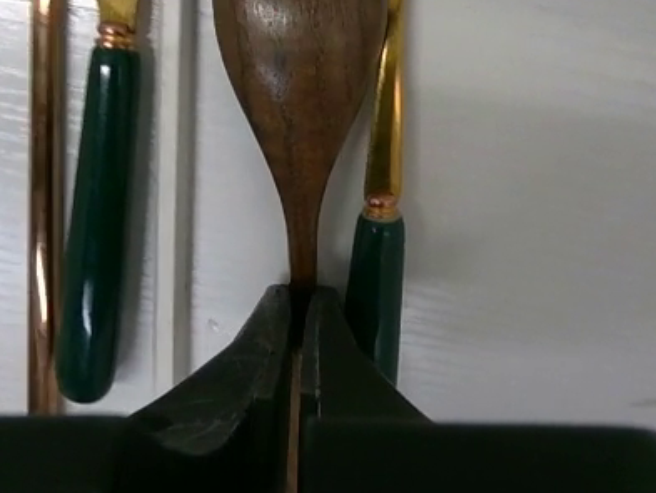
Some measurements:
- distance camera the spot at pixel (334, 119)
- Roughly 122 millimeters from the viewpoint.
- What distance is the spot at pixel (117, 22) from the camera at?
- It's roughly 125 millimeters from the lens.
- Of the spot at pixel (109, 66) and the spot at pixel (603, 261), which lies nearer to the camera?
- The spot at pixel (109, 66) is nearer.
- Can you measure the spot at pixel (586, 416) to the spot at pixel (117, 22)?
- Around 143 millimeters, point to point.
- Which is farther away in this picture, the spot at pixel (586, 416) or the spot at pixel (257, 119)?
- Looks like the spot at pixel (586, 416).
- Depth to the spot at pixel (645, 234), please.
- Close to 147 millimeters.
